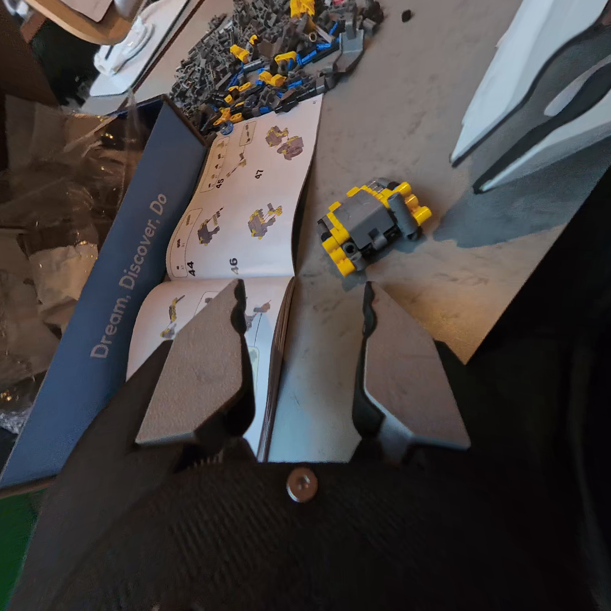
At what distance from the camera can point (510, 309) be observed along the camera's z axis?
24.1cm

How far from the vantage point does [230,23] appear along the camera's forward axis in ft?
1.05

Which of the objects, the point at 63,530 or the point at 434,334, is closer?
the point at 63,530

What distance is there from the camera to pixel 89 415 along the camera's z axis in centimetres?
19.2

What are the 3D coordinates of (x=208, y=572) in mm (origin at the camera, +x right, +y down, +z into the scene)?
(-15, 41, 40)

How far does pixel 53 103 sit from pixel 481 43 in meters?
0.37

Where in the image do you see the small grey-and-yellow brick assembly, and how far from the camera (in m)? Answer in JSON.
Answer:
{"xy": [372, 228], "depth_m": 0.150}

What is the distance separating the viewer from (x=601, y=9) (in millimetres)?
81

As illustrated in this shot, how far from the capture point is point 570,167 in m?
0.14

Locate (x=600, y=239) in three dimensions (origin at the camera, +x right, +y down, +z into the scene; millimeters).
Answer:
(230, -51, 201)

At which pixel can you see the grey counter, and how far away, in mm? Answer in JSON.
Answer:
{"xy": [413, 297], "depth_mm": 150}

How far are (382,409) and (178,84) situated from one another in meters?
0.44

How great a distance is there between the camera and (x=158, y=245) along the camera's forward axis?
0.23 meters

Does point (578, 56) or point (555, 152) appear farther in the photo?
point (578, 56)

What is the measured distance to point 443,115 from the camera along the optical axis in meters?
0.18

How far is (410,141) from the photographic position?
0.18 metres

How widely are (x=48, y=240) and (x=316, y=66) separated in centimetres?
28.3

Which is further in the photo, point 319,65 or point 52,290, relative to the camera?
point 319,65

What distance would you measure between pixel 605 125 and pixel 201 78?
1.284 ft
